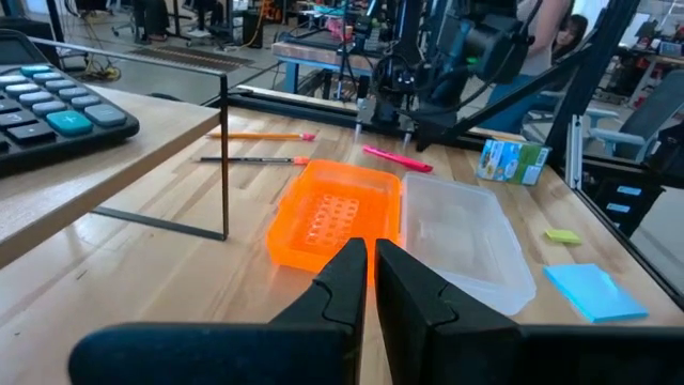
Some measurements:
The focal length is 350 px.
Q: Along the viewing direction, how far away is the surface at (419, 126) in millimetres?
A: 753
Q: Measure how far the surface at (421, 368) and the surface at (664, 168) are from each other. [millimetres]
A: 940
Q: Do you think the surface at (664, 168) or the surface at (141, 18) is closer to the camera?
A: surface at (664, 168)
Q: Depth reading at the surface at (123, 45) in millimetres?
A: 4231
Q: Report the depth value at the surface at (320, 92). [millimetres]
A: 2700
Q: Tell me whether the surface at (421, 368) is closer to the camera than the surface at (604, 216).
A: Yes
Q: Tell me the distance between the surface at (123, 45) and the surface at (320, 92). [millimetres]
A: 3146
